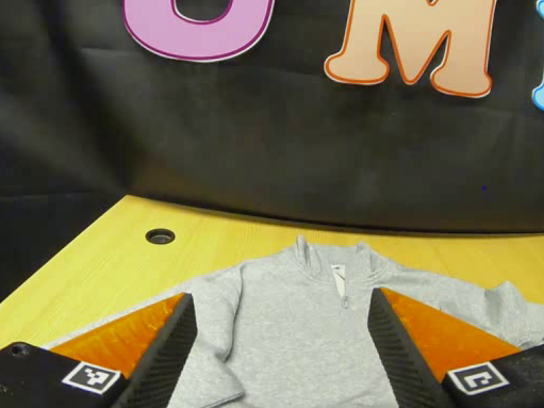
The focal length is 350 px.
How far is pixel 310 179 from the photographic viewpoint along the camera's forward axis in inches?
23.88

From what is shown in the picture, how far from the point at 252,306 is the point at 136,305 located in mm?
152

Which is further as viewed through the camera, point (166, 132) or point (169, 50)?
point (166, 132)

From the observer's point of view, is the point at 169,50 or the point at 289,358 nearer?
the point at 289,358

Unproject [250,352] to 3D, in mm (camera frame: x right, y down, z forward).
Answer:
(-26, 199, 366)

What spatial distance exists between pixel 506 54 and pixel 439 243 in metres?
0.425

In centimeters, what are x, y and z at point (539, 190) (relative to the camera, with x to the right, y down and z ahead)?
(57.2, -0.6, 57.1)

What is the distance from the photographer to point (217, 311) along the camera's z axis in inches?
16.16

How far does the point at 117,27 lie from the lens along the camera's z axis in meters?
0.468

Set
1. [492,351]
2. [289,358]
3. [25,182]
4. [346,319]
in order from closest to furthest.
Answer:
[492,351], [289,358], [346,319], [25,182]

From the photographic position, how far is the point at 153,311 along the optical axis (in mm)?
130

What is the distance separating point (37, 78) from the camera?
490 mm

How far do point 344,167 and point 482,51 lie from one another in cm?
34.7

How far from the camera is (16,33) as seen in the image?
1.396ft

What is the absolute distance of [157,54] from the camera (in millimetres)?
497

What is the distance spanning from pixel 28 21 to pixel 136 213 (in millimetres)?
474

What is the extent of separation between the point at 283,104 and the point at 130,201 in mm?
376

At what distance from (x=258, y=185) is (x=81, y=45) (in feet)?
1.459

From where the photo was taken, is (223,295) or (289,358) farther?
(223,295)

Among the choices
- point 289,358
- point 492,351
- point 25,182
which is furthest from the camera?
point 25,182

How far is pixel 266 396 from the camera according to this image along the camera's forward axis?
0.990ft

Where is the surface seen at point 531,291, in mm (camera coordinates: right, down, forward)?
(441, 197, 449)

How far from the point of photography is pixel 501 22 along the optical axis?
0.413 metres
